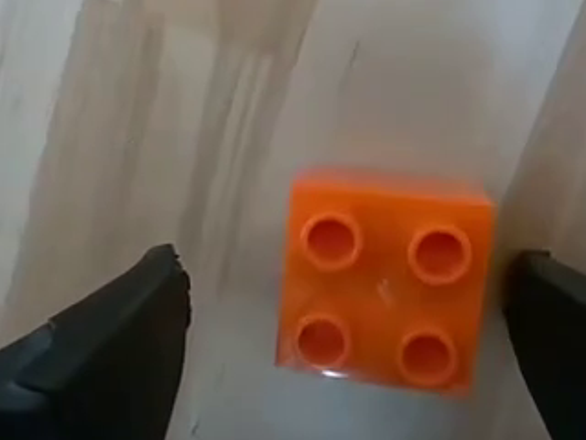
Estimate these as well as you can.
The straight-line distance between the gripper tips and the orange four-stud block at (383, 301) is 0.018 m.
